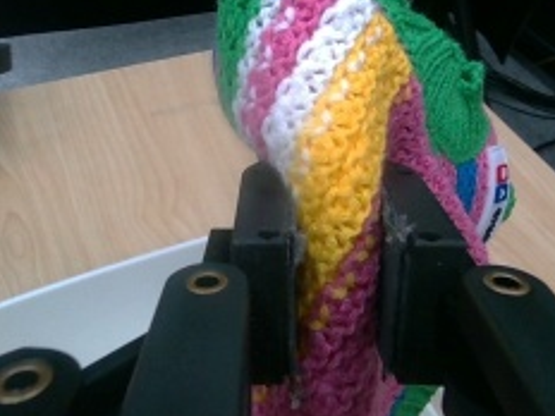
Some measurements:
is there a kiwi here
no
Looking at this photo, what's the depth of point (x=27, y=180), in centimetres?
43.4 cm
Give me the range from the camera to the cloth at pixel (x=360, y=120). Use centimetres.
8.1 cm
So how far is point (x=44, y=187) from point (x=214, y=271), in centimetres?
40.6 cm
